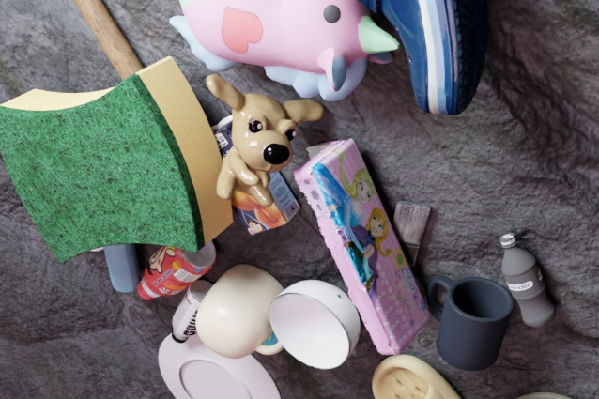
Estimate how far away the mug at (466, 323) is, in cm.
95.4
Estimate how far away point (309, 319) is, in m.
1.014
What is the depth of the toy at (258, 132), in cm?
87.6
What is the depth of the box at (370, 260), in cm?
94.4
